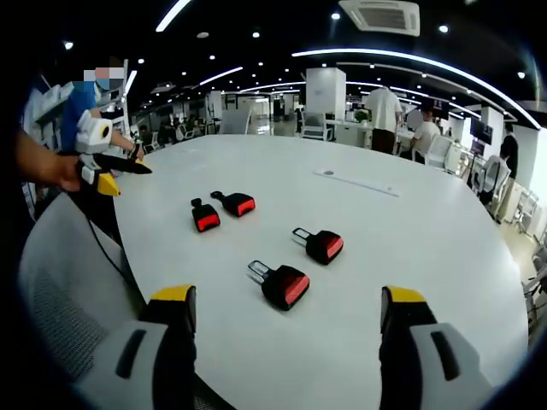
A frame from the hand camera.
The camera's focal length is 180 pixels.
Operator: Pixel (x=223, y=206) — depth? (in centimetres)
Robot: 40.6 centimetres
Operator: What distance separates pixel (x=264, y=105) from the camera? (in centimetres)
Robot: 582.6 centimetres
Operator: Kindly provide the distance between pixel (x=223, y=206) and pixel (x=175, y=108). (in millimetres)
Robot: 7409 millimetres
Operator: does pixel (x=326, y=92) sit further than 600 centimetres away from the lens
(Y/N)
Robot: N
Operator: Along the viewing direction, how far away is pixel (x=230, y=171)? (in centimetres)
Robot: 63.6 centimetres
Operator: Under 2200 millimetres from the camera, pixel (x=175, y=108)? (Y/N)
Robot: N
